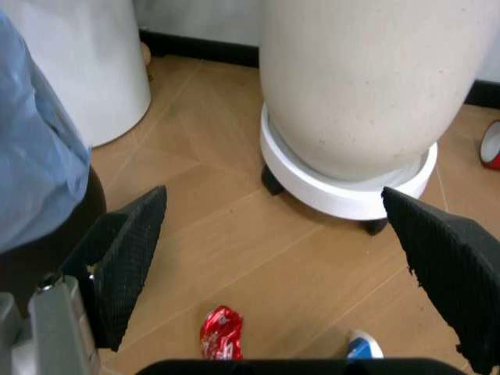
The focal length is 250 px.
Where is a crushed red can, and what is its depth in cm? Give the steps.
Pixel: (223, 326)
Opposite edges: (200, 332), (241, 332)
Size in the image = 241 - 200 = 41 px
Physical size ≈ 6.5 cm
Distance = focal length × physical size / size in the image = 250 × 6.5 / 41 = 39.6 cm
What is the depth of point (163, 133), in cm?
75.4
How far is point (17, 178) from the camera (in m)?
0.187
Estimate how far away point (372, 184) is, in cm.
45.8
